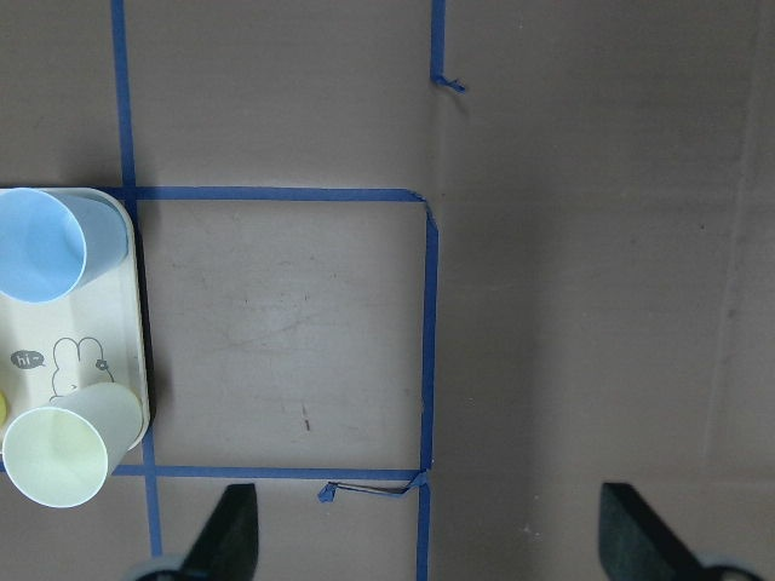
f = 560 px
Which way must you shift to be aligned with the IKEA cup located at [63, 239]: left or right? Left.
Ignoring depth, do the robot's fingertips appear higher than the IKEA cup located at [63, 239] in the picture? No.
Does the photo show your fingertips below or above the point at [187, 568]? Above.
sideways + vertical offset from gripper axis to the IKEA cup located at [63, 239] 27.4 cm left, 6.7 cm up.
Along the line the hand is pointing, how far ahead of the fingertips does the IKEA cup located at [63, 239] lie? 29.2 cm.
